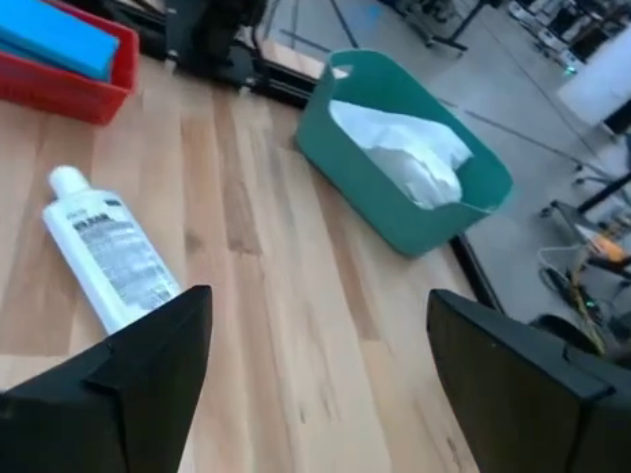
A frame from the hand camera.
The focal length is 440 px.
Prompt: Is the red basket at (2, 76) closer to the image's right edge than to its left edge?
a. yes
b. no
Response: b

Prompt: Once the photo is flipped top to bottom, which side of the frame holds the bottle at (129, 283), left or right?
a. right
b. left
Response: b

